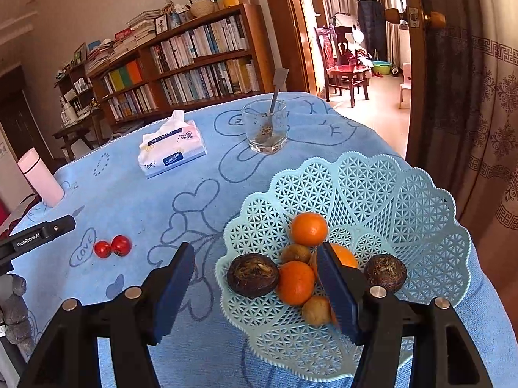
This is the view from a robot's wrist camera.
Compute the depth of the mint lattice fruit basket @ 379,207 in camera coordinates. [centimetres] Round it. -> About 22 cm from the camera.
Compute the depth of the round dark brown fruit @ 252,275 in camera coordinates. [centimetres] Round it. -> About 17 cm from the camera.
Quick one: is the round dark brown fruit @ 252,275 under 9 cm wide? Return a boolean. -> true
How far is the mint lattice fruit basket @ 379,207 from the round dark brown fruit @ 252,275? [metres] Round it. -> Approximately 0.15 m.
